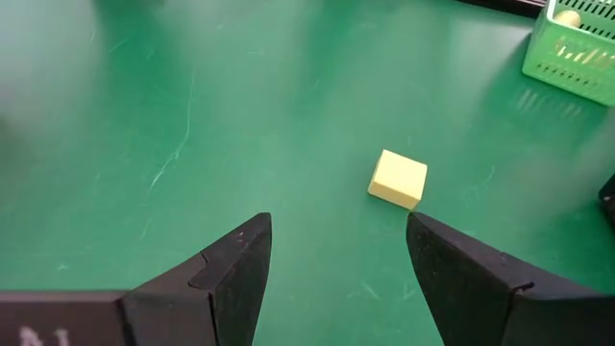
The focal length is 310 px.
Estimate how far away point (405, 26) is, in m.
0.342
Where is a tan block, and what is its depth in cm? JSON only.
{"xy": [400, 173], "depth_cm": 19.7}
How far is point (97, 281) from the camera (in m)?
0.151
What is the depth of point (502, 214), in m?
0.207
